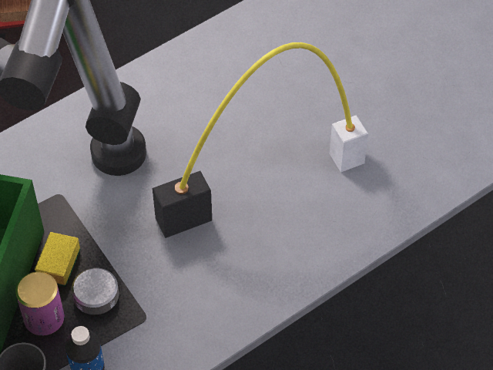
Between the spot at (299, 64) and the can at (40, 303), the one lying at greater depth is the spot at (299, 64).
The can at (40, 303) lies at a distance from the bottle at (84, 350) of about 0.4 ft.
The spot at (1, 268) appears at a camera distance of 7.2 ft.
